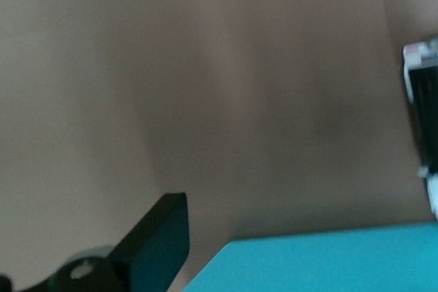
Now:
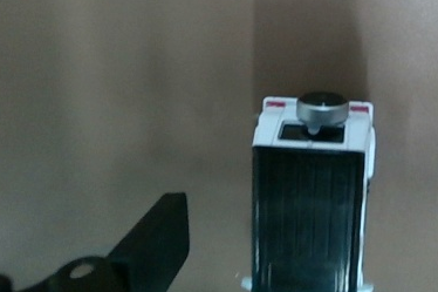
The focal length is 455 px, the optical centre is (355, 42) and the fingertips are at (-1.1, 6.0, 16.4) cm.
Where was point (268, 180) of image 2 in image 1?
[421, 91]
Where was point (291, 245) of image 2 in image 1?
out of view
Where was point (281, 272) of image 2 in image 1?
out of view
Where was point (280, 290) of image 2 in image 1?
out of view
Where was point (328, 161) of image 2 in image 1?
out of view
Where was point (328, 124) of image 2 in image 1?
out of view
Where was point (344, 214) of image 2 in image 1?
out of view
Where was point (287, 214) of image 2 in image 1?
out of view
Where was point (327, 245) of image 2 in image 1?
out of view
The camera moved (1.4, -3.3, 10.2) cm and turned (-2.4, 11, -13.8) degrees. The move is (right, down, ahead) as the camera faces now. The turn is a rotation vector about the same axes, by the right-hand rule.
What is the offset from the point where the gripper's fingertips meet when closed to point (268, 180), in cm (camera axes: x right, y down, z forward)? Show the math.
In image 1: (421, 91)
Lens distortion: small
Corrected for the turn = (421, 91) rotated by (2.4, -11, 13.8) degrees = (323, 75)
Parallax in y = 75 − 180 = -105 px
Pixels from centre = 75 − 42 = 33 px
Depth = (focal length × move down − pixels from centre × move ahead) / parallax = (455 × (-3.3) − 33 × 10.2) / (-105) = (-1501.5 − 336.6) / (-105) = -1838.1 / (-105) = 17.5 cm
Right of the camera = (x − centre x) × depth / focal length = (268 − 355) × 17.5 / 455 = -3.3 cm
Down from the camera = (y − centre y) × depth / focal length = (180 − 42) × 17.5 / 455 = 5.3 cm
Offset = (right, down, depth) − fingertips = (-3.3, 5.3, 17.5) − (-1.1, 6.0, 16.4) = (-2.2, -0.7, 1.1) cm
Between the fingers? maybe
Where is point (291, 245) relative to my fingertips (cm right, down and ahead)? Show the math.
In image 1: out of view, so can't triangulate
Depth by eye ≈ 17.2 cm
Right of the camera = (x − centre x) × depth / focal length = (291 − 355) × 17.2 / 455 = -2.4 cm
Down from the camera = (y − centre y) × depth / focal length = (245 − 42) × 17.2 / 455 = 7.7 cm
Offset = (right, down, depth) − fingertips = (-2.4, 7.7, 17.2) − (-1.1, 6.0, 16.4) = (-1.3, 1.7, 0.8) cm
Between the fingers? no
